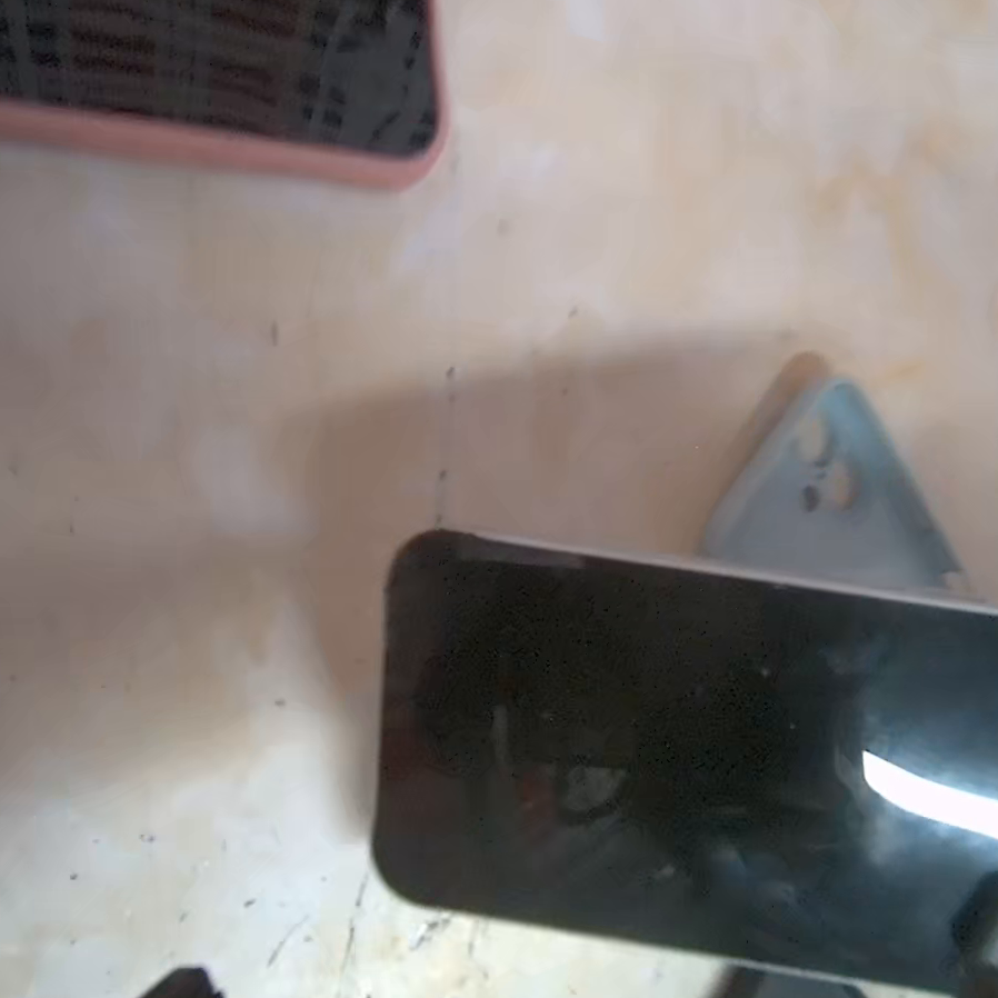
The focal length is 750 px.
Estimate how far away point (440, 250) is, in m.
0.163
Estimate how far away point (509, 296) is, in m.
0.172
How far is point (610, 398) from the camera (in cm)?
18.7
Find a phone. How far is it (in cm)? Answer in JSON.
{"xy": [712, 758], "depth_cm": 13.1}
